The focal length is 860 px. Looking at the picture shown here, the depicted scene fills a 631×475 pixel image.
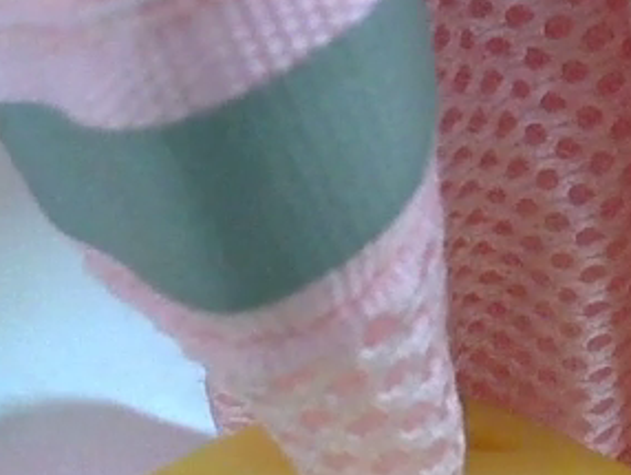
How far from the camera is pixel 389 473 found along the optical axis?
5.8cm

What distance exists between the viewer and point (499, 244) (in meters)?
0.07

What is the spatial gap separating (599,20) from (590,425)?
0.04 meters

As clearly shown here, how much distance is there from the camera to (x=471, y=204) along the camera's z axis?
0.242 ft

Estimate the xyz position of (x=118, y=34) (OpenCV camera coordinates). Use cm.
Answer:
(-1.0, -1.0, 4.3)

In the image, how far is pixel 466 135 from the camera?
0.07 meters

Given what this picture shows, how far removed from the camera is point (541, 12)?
64 millimetres

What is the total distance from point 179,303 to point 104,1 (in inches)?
0.69

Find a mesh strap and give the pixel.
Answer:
(358,381)

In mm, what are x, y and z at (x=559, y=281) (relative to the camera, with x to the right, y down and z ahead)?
(21, 4, 73)

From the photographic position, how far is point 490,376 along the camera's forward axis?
0.08 meters

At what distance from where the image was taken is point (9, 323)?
117 millimetres

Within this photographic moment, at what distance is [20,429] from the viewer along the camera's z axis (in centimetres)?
12.1
